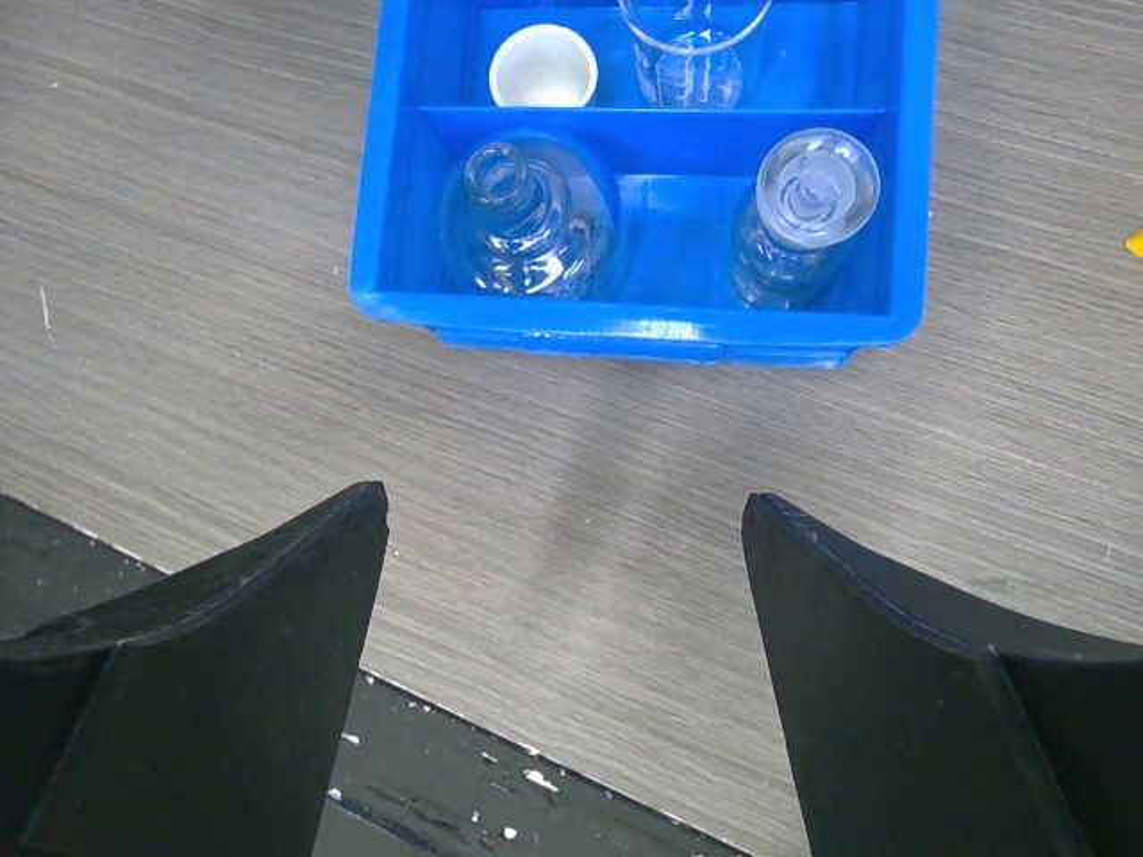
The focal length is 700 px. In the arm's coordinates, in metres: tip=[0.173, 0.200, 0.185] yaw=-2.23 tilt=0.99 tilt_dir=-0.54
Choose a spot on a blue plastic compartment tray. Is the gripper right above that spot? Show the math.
Blue plastic compartment tray: pixel (850, 63)
Spot straight below the gripper: (636, 507)
Gap right in the picture ≈ 0.097 m
Gap up in the picture ≈ 0.193 m
Picture right, in the arm's axes = (cos(yaw), sin(yaw)) = (cos(-2.23), sin(-2.23)) = (-0.612, -0.790)
Picture up, in the arm's axes = (-sin(yaw), cos(yaw)) = (0.790, -0.612)
Move = gap right × picture right + gap up × picture up = 0.097 × (-0.612, -0.790) + 0.193 × (0.790, -0.612) = (0.093, -0.195) m
Target = tip + move = (0.173, 0.200) + (0.093, -0.195) = (0.266, 0.005) m
Length of the move = √(0.093² + (-0.195)²) = 0.216 m
Lined up (within 0.02 m)? 0.216 ≥ 0.02, so no
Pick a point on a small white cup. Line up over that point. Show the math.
Small white cup: pixel (545, 66)
Spot straight below the gripper: (636, 507)
Gap right in the picture ≈ -0.034 m
Gap up in the picture ≈ 0.187 m
Picture right, in the arm's axes = (cos(yaw), sin(yaw)) = (cos(-2.23), sin(-2.23)) = (-0.612, -0.790)
Picture up, in the arm's axes = (-sin(yaw), cos(yaw)) = (0.790, -0.612)
Move = gap right × picture right + gap up × picture up = -0.034 × (-0.612, -0.790) + 0.187 × (0.790, -0.612) = (0.169, -0.088) m
Target = tip + move = (0.173, 0.200) + (0.169, -0.088) = (0.342, 0.112) m
Length of the move = √(0.169² + (-0.088)²) = 0.191 m
Lined up before the move (within 0.02 m)? 0.191 ≥ 0.02, so no
